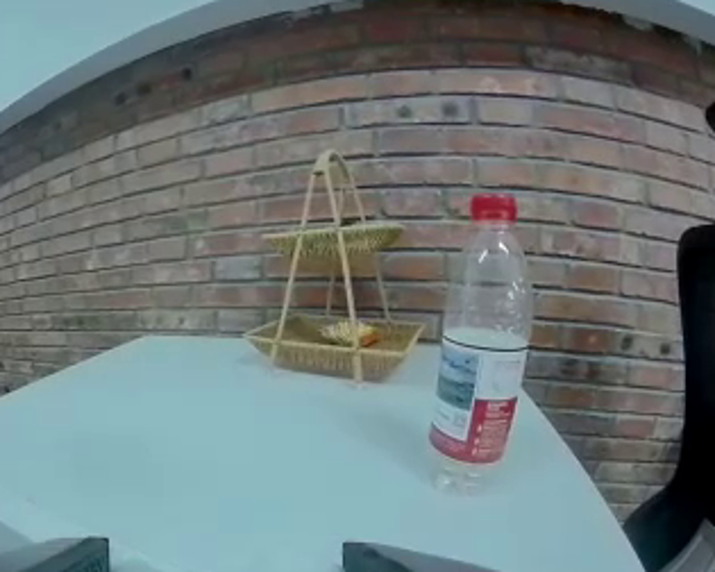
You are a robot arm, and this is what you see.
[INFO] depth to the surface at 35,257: 77.3 centimeters
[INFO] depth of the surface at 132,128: 72.1 centimeters
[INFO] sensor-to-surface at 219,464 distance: 26.5 centimeters
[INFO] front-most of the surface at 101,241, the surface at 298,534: The surface at 298,534
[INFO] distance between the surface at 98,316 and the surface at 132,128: 51.9 centimeters
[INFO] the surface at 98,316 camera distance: 77.4 centimeters
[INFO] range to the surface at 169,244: 74.1 centimeters
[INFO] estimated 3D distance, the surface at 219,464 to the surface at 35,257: 103.3 centimeters
